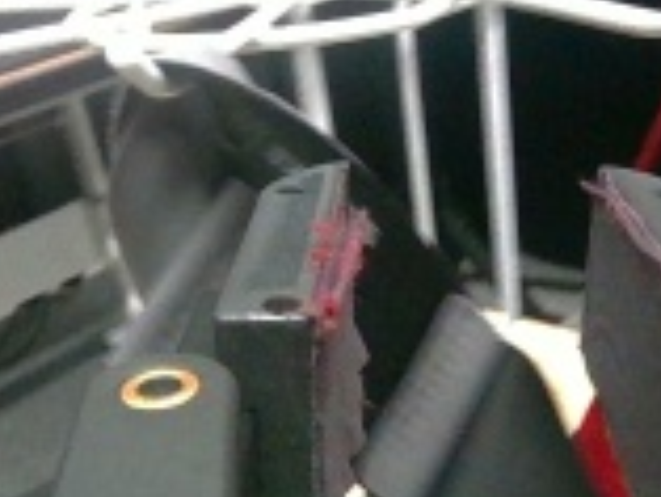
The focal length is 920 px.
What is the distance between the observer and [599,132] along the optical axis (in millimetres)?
1712

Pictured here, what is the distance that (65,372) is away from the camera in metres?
2.134

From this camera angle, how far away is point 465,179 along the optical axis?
1838 millimetres

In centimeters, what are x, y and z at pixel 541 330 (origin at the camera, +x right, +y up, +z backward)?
(18.5, -7.1, -79.1)

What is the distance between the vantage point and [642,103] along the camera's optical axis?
161.2cm

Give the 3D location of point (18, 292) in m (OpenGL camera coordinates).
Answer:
(-0.633, -0.089, -1.916)

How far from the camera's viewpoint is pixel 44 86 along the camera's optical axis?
125.3 cm

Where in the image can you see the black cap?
(482,427)

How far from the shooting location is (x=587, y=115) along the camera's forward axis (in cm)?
171.7

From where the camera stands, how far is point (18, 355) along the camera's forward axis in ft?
7.361

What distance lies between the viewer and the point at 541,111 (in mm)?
1802
